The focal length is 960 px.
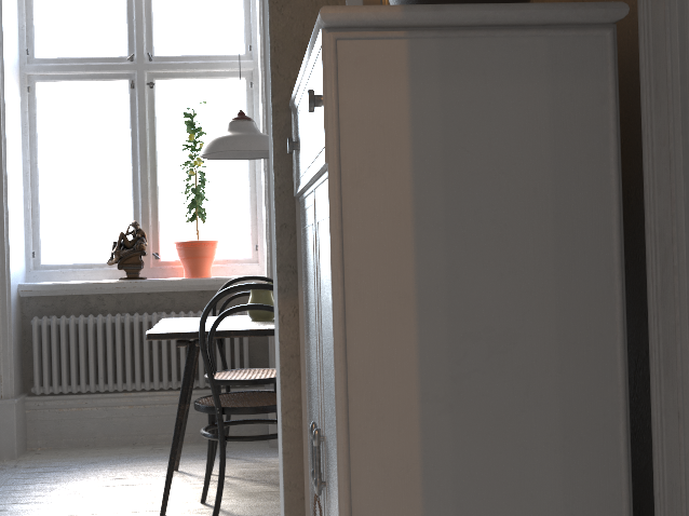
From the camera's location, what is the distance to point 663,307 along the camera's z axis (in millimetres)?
1085

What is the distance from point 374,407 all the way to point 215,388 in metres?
2.56

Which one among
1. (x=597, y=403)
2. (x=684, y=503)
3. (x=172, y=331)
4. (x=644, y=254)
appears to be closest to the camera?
(x=684, y=503)

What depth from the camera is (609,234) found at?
3.70ft

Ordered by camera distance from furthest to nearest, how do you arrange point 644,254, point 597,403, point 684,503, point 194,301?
point 194,301
point 644,254
point 597,403
point 684,503

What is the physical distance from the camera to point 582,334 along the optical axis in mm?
1123

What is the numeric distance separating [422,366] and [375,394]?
0.06 m

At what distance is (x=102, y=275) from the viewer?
5361mm

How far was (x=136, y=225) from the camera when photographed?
5267 mm

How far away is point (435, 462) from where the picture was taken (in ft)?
3.62

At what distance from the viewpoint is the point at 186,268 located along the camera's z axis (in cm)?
526

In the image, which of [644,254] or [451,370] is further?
[644,254]

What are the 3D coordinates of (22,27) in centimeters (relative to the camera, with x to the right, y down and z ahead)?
(-182, -130, 531)

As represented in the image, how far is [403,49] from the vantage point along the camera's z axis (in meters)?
1.10

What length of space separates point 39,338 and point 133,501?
1.51m

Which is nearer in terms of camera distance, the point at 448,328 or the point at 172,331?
the point at 448,328

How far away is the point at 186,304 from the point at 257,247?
0.54 m

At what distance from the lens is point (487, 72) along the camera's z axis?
1112mm

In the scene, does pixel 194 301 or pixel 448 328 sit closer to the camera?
pixel 448 328

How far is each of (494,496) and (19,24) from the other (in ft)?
16.1

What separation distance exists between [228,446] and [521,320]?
4198mm

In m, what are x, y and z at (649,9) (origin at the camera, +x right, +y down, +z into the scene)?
(0.34, -0.28, 1.09)

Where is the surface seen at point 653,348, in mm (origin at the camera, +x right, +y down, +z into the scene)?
(353, 103, 1112)
